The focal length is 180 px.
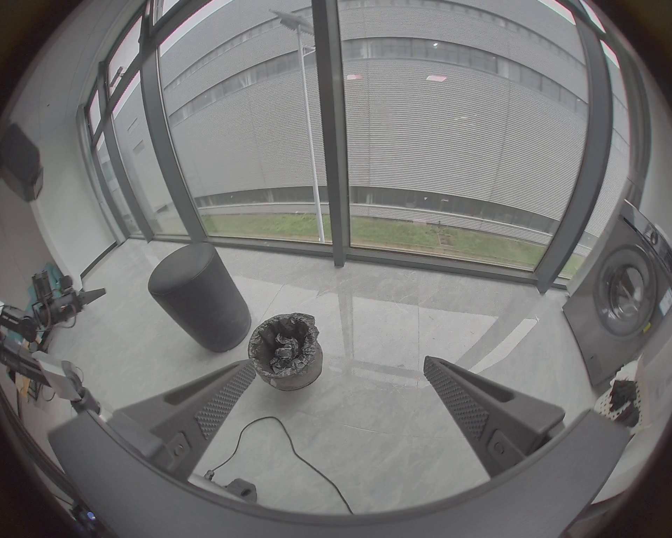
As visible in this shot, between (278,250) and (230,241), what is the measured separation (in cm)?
52.1

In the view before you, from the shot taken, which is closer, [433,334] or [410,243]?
[433,334]

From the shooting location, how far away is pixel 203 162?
1.053 meters

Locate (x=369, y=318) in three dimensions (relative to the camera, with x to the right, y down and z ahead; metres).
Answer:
(0.169, 0.245, 0.877)

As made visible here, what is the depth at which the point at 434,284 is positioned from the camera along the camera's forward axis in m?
1.001

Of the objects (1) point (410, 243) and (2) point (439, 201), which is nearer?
(2) point (439, 201)

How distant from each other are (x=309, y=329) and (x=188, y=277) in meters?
0.458

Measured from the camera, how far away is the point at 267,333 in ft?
2.029

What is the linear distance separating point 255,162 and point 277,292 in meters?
0.836

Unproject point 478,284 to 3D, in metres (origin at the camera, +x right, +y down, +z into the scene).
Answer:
(0.909, 0.097, 0.961)

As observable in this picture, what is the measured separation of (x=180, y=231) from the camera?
1692 mm

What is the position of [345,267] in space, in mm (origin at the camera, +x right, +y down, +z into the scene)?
(66, -12, 1180)

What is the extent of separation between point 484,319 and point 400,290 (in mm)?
497

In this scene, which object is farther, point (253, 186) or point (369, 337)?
point (253, 186)

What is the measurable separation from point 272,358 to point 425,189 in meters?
1.058

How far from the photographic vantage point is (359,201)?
1003mm

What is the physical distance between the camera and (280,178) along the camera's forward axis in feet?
3.369

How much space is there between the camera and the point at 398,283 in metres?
1.031

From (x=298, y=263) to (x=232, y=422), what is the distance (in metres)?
0.991

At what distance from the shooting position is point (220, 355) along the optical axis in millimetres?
750

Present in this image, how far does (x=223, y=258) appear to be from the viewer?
1395 mm
